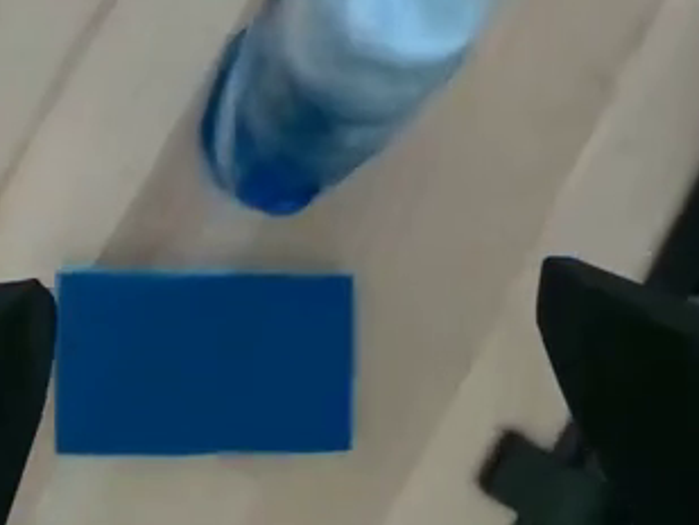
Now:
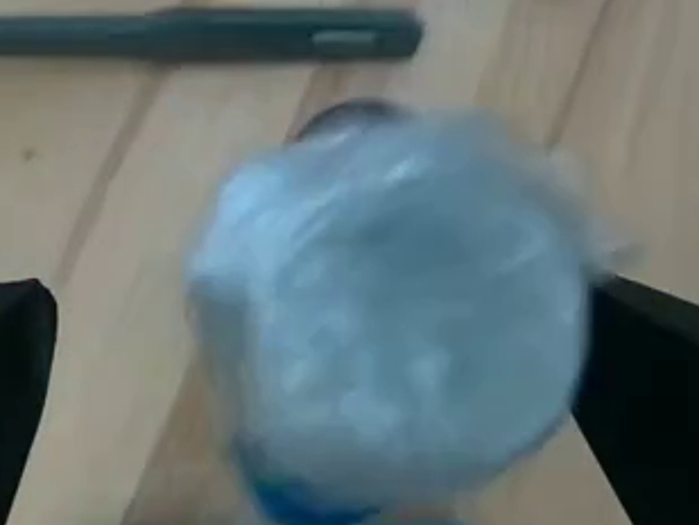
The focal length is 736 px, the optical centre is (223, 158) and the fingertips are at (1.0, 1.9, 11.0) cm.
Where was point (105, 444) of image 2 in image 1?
[91, 196]
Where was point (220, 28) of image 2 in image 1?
out of view
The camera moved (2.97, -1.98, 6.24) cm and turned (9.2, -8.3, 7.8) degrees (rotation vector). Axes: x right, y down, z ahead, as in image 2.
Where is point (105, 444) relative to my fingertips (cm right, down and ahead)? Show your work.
Match in image 1: (91, 196)
Lens distortion: small
With the camera's turn undone = (91, 196) rotated by (-9.2, 8.3, -7.8) degrees = (212, 326)
Disparity in y = 326 - 444 = -118 px
Pixels from centre = 326 - 158 = 168 px
Depth = (focal length · move down - pixels from centre · move ahead) / disparity = (736 · (-1.98) - 168 · 6.24) / (-118) = (-1457.28 - 1048.32) / (-118) = -2505.6 / (-118) = 21.2 cm
Right of the camera = (x - centre x) · depth / focal length = (105 - 223) · 21.2 / 736 = -3.4 cm
Down from the camera = (y - centre y) · depth / focal length = (444 - 158) · 21.2 / 736 = 8.2 cm
From the fingertips = (right, down, depth) - fingertips = (-3.4, 8.2, 21.2) - (1.0, 1.9, 11.0) = (-4.4, 6.3, 10.2) cm
Would the fingertips close on that exact spot? no
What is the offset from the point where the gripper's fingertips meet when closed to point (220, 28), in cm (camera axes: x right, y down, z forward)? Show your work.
Match in image 1: out of view, so can't triangulate
Depth ≈ 21.1 cm
Right of the camera = (x - centre x) · depth / focal length = (220 - 223) · 21.1 / 736 = -0.1 cm
Down from the camera = (y - centre y) · depth / focal length = (28 - 158) · 21.1 / 736 = -3.7 cm
From the fingertips = (right, down, depth) - fingertips = (-0.1, -3.7, 21.1) - (1.0, 1.9, 11.0) = (-1.1, -5.6, 10.1) cm
Would the fingertips close on that exact spot? no
